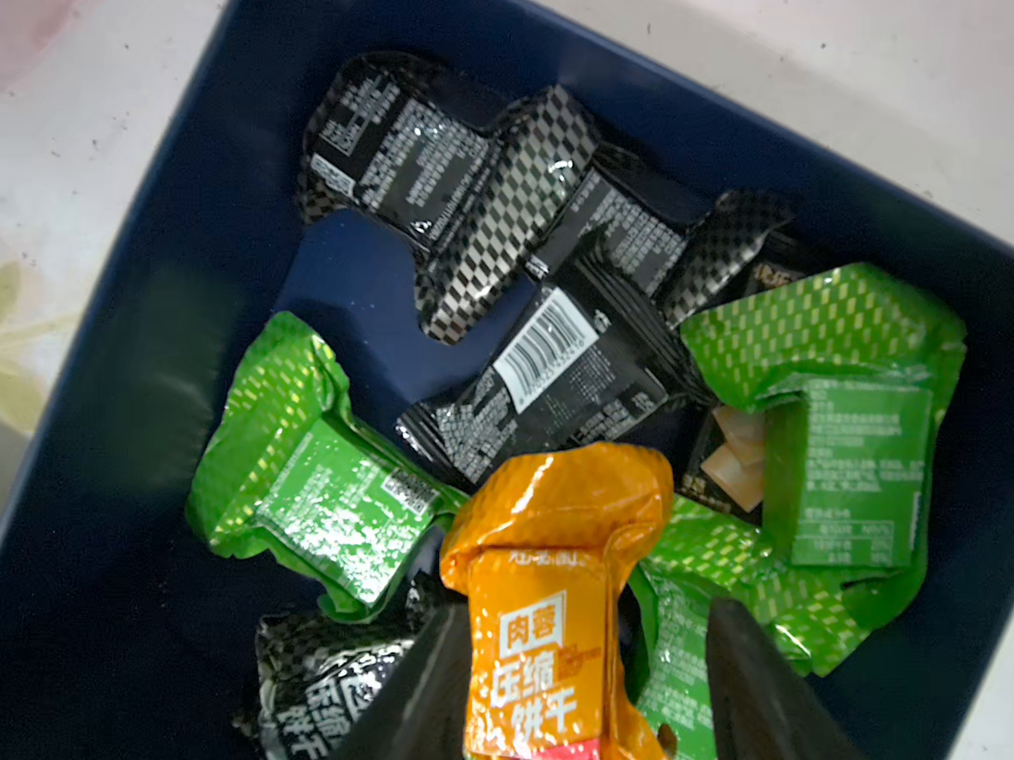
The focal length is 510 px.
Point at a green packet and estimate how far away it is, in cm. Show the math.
Pixel: (304, 490)
Opposite edges: (224, 411), (412, 552)
Size in the image = sqrt((412 - 224)^2 + (552 - 411)^2) = 235 px
Actual size: about 6.9 cm
Depth = focal length * actual size / size in the image = 510 * 6.9 / 235 = 15.0 cm
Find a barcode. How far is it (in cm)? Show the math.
Pixel: (557, 332)
Opposite edges: (520, 331), (560, 373)
Size in the image = sqrt((560 - 520)^2 + (373 - 331)^2) = 58 px
Actual size: about 1.4 cm
Depth = focal length * actual size / size in the image = 510 * 1.4 / 58 = 12.3 cm
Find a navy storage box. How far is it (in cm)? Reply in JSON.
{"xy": [102, 664], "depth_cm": 13.3}
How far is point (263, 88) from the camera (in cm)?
11.4
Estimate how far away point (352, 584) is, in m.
0.14
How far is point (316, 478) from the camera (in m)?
0.14
